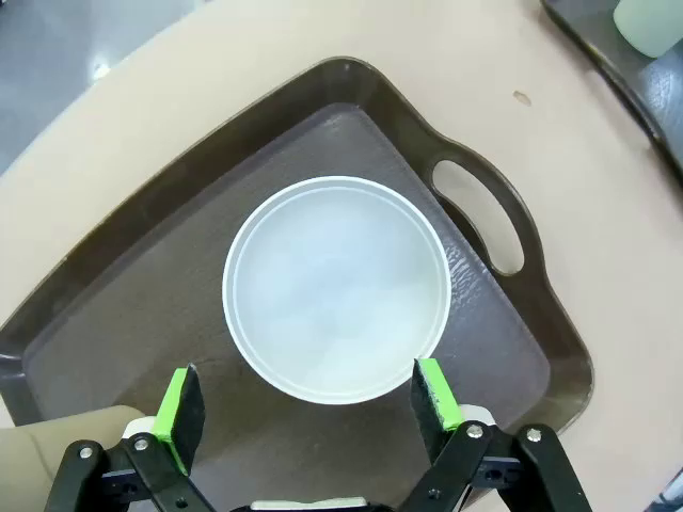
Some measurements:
From the lens, the point at x=636, y=318 is about 230 mm away.
The distance from the point at x=636, y=318 to the point at x=73, y=147 is 483 mm.
The vector from the point at x=236, y=265 to the point at x=624, y=59 has a length of 377 mm.
Comparing the point at x=624, y=59 and the point at x=236, y=265, the smaller distance from the camera belongs to the point at x=236, y=265.
Seen from the camera, the point at x=73, y=147 lies at a depth of 275 mm.
